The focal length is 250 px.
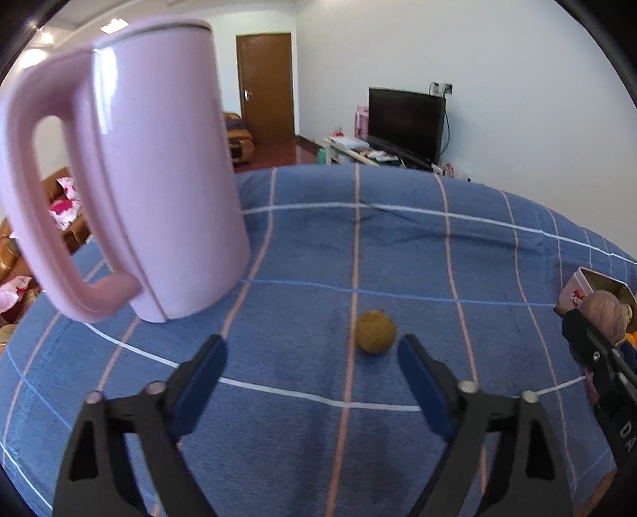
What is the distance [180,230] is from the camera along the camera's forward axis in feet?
0.466

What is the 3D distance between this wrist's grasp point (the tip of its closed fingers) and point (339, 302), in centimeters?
5.8

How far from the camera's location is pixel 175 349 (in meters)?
0.151

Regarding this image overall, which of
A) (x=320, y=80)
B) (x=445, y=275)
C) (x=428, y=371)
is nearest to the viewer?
(x=428, y=371)

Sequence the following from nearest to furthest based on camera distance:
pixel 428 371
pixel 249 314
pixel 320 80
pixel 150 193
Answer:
pixel 428 371, pixel 150 193, pixel 249 314, pixel 320 80

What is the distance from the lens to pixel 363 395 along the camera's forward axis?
0.128m

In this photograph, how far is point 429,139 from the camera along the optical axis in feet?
3.967

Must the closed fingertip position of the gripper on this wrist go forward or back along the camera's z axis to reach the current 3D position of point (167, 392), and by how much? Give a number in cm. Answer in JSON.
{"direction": "back", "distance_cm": 6.9}

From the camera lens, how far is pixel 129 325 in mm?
163

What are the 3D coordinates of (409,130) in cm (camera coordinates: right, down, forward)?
(65.3, -94.1, 132.8)

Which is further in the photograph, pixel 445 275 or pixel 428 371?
pixel 445 275

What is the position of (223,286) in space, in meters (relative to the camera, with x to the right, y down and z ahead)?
(-0.072, 0.012, 0.191)

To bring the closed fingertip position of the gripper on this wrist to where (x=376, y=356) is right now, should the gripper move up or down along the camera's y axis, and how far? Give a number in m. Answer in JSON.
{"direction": "down", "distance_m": 0.020}

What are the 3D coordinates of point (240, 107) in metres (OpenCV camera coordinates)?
(-1.128, -2.624, 3.124)

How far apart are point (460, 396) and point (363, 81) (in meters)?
2.526

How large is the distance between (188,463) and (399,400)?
0.129 metres

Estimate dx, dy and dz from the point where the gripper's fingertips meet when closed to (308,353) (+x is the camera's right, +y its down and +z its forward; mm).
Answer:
(-2, 18, 21)

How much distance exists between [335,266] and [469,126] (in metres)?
1.472

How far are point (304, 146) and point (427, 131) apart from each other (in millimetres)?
2660

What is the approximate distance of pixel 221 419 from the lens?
4.54 inches

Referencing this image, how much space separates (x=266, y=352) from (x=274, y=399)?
0.111 ft

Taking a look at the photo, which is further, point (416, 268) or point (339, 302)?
point (416, 268)

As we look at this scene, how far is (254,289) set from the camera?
19.8 centimetres

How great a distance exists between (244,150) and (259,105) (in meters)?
1.296

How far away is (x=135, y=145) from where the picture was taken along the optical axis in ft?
0.307

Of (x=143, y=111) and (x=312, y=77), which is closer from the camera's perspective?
(x=143, y=111)

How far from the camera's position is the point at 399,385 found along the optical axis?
132mm
